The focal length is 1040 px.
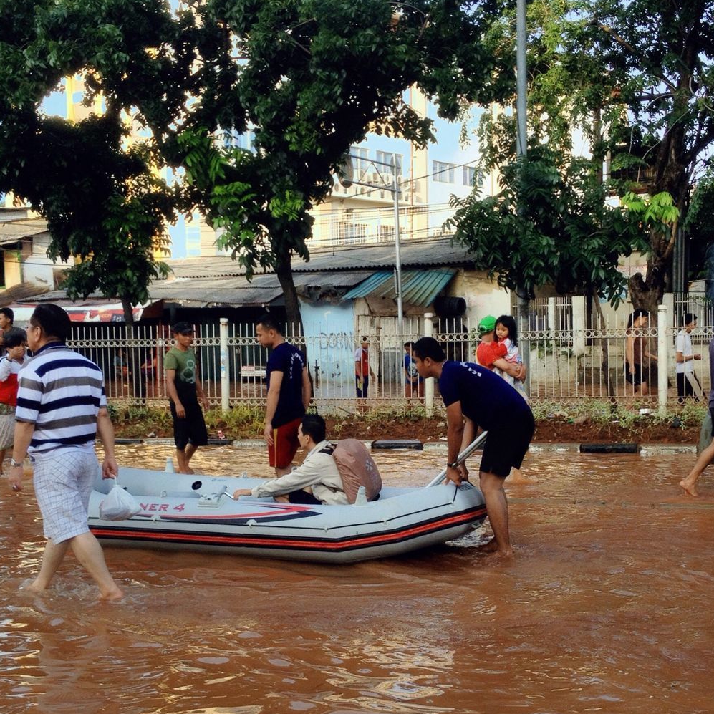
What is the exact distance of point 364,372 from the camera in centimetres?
1802

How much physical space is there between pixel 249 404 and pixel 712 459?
10036mm

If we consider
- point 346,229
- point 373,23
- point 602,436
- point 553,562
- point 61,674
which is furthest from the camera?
point 346,229

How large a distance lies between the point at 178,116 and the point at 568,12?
8.01m

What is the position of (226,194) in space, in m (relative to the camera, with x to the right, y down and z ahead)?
(-2.44, -3.05, 19.63)

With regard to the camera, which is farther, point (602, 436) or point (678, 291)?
point (678, 291)

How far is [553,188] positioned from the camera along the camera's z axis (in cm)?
1780

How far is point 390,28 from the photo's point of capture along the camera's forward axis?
758 inches

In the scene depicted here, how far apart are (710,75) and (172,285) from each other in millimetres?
17808

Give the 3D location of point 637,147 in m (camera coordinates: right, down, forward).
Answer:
(5.87, -4.38, 21.74)

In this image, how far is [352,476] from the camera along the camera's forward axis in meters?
7.53

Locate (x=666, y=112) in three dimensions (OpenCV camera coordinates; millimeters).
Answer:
(6312, -4978, 21159)

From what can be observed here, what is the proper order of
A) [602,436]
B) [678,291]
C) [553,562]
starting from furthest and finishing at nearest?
[678,291]
[602,436]
[553,562]

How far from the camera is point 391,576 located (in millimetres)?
7028

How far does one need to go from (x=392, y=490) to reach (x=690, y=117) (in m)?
14.9

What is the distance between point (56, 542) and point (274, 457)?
3038 millimetres

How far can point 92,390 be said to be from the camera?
6.30m

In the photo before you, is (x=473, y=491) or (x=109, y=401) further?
(x=109, y=401)

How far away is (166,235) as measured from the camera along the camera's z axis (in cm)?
2360

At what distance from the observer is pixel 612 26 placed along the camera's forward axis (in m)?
20.7

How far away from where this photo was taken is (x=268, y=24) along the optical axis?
62.5 ft

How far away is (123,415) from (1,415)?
6807mm

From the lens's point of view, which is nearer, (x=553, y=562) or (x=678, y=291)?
(x=553, y=562)
